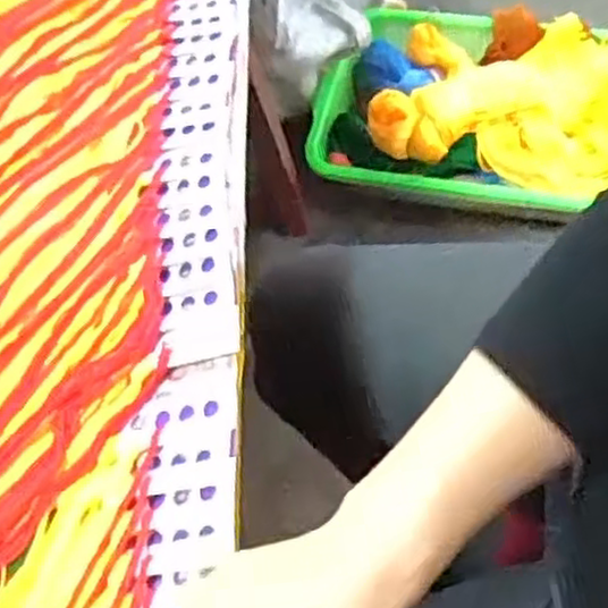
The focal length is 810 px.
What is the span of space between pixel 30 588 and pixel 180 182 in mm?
237

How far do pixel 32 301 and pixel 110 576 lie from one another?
15.7 centimetres

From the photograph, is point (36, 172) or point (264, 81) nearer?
point (36, 172)

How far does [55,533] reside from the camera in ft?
1.425

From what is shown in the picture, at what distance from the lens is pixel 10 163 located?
52.6 cm

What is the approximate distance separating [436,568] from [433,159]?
829 mm

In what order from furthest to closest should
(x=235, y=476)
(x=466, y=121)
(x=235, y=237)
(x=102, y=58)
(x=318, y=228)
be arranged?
(x=318, y=228) → (x=466, y=121) → (x=102, y=58) → (x=235, y=237) → (x=235, y=476)

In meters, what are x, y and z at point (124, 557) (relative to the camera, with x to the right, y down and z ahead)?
(-0.086, 0.122, 0.426)

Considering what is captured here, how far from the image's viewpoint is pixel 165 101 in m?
0.543

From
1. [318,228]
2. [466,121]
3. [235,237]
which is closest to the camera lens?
[235,237]

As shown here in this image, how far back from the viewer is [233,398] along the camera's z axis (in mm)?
449

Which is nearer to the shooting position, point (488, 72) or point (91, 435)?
point (91, 435)

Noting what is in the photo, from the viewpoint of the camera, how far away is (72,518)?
0.433 metres

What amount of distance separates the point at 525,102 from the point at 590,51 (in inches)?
5.77

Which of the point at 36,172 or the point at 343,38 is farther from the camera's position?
the point at 343,38

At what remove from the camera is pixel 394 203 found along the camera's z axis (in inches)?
46.53

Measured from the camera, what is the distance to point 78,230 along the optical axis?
0.500 meters

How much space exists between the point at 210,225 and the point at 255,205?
0.739m

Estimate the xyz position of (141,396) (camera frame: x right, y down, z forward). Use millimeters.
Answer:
(-87, 49, 463)

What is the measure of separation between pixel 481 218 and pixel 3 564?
874 mm

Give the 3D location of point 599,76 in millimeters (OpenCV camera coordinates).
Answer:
(434, -333, 1125)

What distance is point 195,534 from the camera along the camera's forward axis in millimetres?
427

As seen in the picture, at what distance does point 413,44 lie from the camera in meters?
1.215
